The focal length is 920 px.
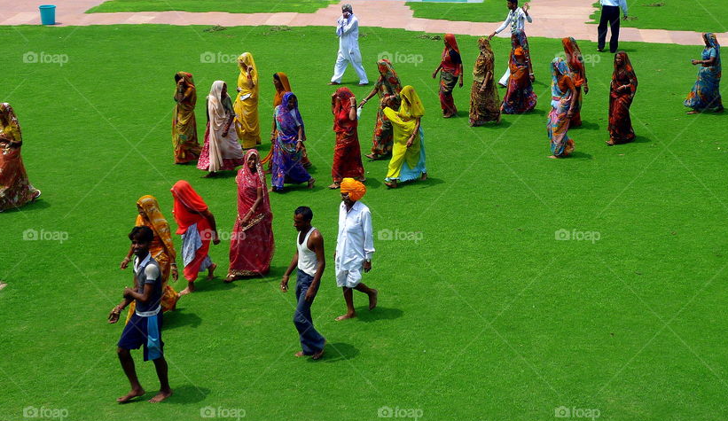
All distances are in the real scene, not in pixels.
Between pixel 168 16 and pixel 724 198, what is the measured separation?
721 inches

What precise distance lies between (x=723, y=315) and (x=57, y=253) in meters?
8.13

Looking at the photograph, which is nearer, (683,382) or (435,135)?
(683,382)

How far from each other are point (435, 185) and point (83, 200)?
5.28 metres

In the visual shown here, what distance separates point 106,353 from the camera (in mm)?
9437

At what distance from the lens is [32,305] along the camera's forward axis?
1057 cm

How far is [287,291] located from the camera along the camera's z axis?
10.6m

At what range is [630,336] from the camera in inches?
367

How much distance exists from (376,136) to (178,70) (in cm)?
746

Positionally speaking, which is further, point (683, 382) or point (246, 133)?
point (246, 133)

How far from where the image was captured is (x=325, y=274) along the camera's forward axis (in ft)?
36.3

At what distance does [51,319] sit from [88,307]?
0.42 meters

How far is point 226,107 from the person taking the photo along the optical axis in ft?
48.6

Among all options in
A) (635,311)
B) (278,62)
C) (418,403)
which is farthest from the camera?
(278,62)

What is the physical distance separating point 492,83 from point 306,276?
8.46 meters

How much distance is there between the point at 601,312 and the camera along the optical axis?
9.83 metres

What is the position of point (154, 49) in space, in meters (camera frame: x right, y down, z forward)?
(-5.20, -4.01, 23.05)

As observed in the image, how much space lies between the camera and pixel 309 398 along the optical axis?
8.50m

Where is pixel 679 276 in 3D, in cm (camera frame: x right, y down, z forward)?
(367, 76, 1064)

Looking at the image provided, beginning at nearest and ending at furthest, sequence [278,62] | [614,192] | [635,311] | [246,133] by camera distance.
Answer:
1. [635,311]
2. [614,192]
3. [246,133]
4. [278,62]

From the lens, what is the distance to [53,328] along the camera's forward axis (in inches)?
394

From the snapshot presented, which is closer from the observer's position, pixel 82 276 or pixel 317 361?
pixel 317 361

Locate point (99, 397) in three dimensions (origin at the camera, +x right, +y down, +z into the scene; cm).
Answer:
(-247, 175, 864)
